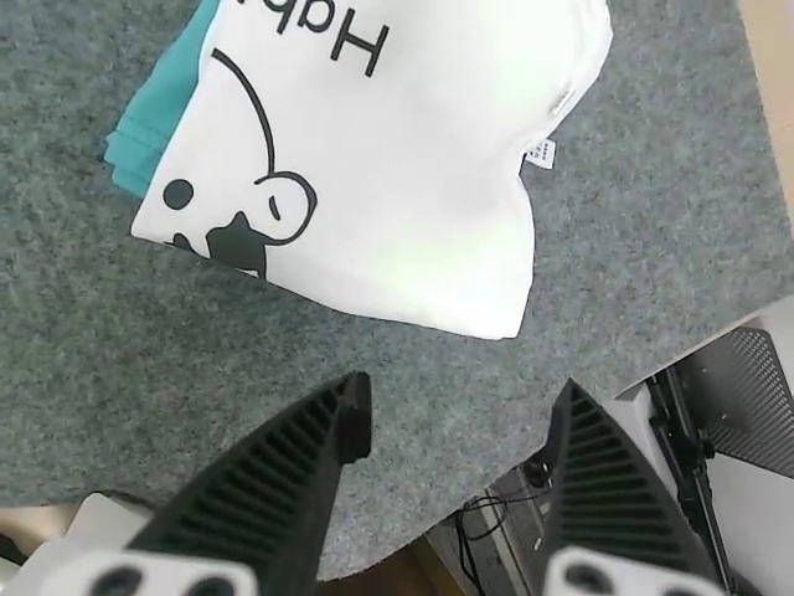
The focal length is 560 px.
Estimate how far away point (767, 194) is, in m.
0.357
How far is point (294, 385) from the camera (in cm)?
25.9
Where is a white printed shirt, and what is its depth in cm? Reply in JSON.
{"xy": [397, 162], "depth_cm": 20.7}
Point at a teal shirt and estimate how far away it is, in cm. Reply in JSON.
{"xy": [143, 124], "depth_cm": 20.9}
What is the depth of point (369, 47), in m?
0.204
